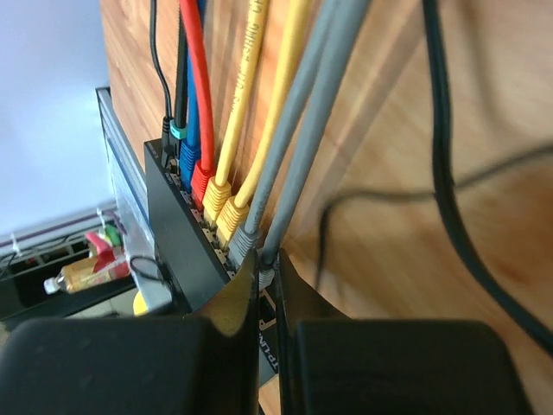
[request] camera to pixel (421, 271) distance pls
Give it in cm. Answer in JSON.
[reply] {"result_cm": 9.5}
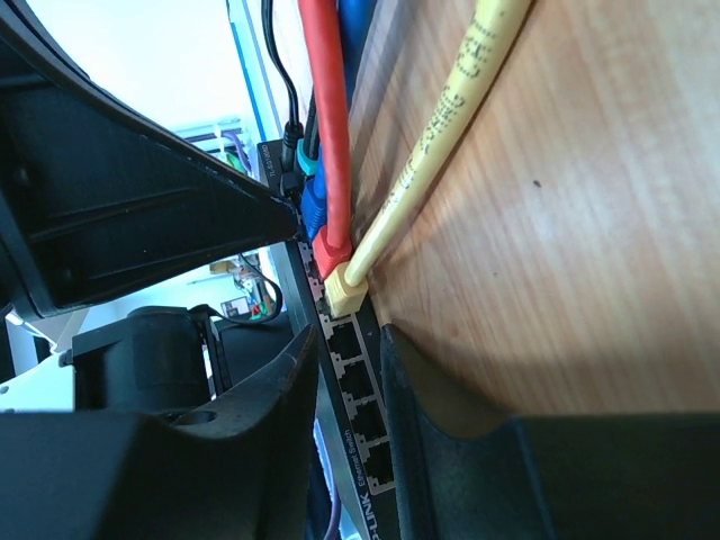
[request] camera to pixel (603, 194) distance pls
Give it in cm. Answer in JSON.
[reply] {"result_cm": 4.8}
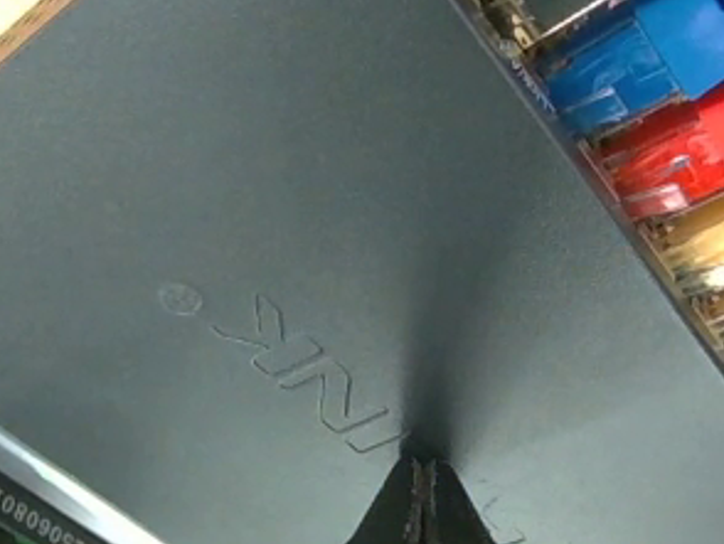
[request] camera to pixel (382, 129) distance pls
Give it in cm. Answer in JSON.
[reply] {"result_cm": 10.2}
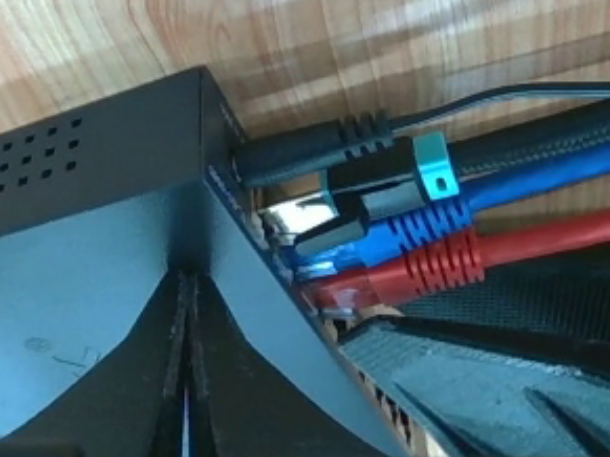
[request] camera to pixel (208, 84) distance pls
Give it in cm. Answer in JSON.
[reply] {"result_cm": 13.9}
